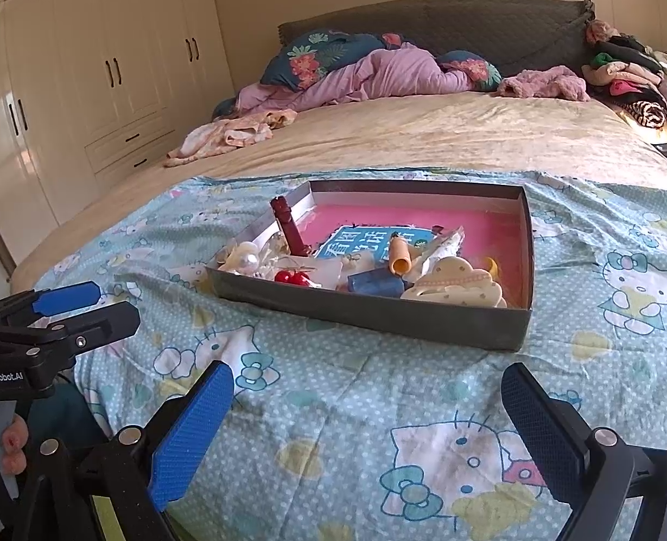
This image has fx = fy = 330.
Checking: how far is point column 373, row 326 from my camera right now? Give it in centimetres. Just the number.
26.2
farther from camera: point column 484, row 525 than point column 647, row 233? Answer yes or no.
no
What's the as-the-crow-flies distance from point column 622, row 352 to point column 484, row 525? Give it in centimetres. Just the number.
16.2
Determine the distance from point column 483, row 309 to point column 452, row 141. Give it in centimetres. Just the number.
57.0
